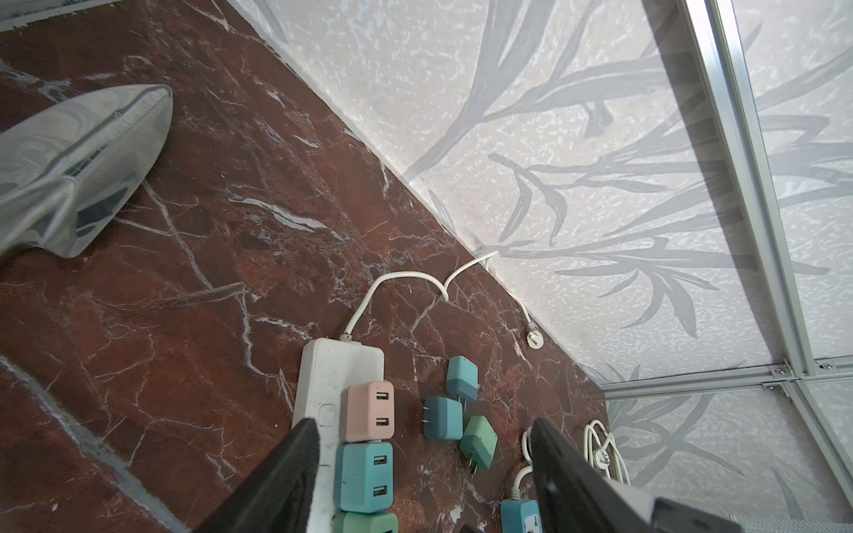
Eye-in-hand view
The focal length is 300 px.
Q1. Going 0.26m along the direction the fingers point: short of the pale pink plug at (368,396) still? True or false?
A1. False.

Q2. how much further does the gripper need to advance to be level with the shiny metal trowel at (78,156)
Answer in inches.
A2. 6.2in.

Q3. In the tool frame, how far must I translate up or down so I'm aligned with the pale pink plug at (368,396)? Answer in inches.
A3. Down 4.3in.

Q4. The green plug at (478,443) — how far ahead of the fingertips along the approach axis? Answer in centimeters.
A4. 18.1cm.

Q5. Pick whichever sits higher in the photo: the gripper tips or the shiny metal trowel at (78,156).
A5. The shiny metal trowel at (78,156).

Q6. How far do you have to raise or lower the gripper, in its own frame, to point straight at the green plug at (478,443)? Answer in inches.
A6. Down 10.7in.

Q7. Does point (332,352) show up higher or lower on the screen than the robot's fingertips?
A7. Higher.

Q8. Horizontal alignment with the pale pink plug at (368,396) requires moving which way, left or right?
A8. Left.

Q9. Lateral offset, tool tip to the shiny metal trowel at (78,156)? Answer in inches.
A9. Left 9.6in.

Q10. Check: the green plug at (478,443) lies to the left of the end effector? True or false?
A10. False.

